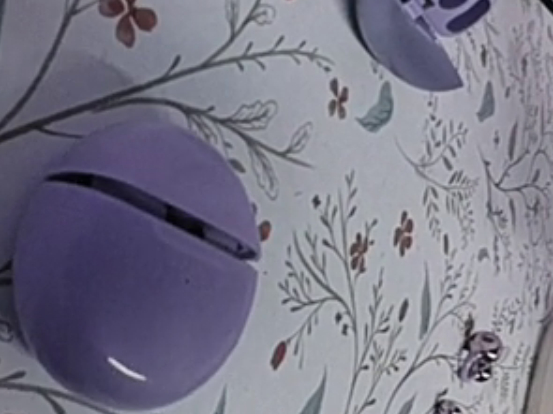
Give me the range from the camera to the point at (17, 154). [cm] Leave out the unit.
Answer: 10.0
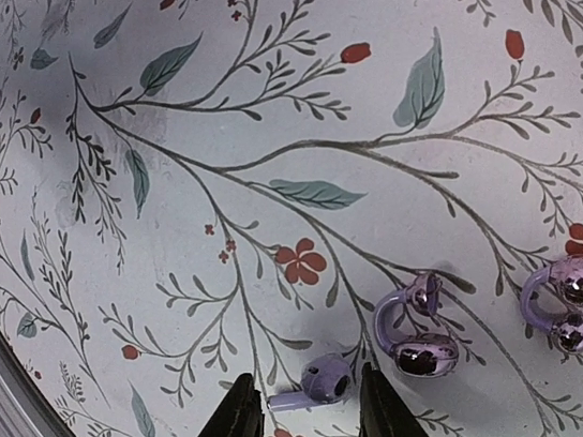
Give me the range from the camera to the point at (537, 104). [cm] Leave out the unit.
Answer: 8.5
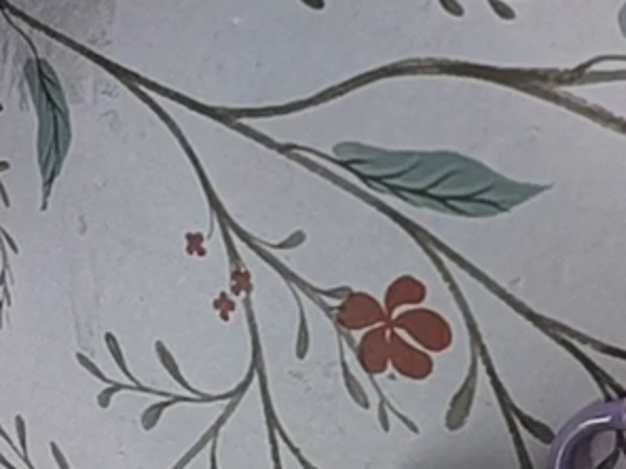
Give me the range from the camera to the point at (459, 214). [cm] Leave out the unit.
Answer: 9.5
